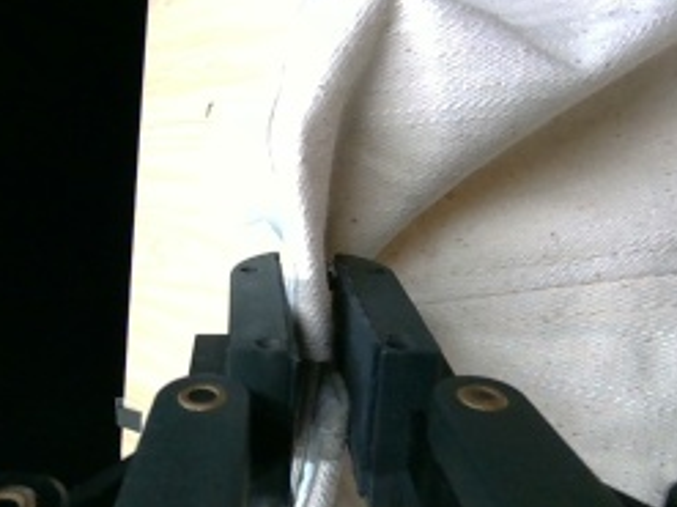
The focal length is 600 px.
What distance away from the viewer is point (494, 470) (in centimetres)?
6.3

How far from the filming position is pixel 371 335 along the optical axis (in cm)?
8.3

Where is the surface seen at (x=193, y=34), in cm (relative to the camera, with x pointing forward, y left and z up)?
(53.0, 13.2, 19.9)

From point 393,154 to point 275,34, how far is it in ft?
1.244

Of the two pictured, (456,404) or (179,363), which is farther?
(179,363)

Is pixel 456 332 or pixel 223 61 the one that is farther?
pixel 223 61

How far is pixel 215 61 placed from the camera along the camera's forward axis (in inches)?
20.04

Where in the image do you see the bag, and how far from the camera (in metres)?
(604, 212), 0.144 metres

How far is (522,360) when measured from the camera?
14.5 cm

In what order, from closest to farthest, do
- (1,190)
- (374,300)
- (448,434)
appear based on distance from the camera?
(448,434), (374,300), (1,190)

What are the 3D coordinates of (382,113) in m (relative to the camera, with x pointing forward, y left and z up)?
(0.118, -0.008, 0.027)

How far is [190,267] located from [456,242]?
0.413 metres

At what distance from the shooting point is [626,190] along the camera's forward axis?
0.145 meters

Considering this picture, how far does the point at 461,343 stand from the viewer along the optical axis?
0.483ft

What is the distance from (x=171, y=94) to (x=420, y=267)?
0.462 m

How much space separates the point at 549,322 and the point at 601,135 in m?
0.045

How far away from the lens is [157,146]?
0.563 meters

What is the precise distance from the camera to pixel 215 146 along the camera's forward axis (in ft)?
1.668
